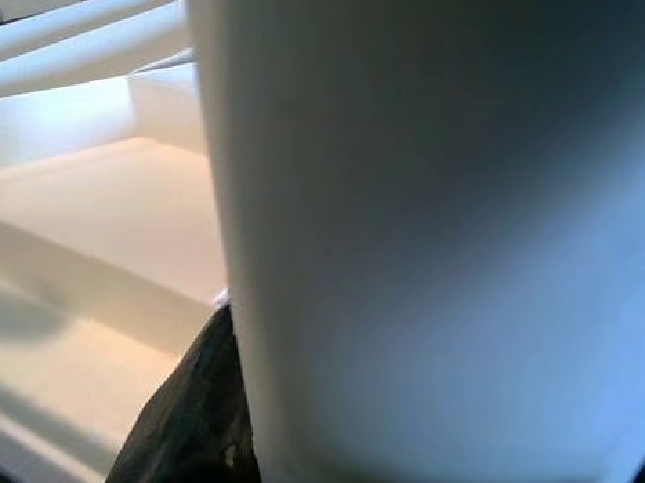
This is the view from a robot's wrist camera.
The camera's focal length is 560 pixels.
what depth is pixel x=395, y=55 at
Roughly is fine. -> 4 cm
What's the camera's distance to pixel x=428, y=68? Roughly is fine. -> 4 cm
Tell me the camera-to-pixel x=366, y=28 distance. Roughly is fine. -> 4 cm
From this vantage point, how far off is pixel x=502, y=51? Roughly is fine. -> 4 cm
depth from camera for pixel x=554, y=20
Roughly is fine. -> 4 cm
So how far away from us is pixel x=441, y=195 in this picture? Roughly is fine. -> 5 cm
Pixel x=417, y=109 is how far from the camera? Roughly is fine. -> 4 cm
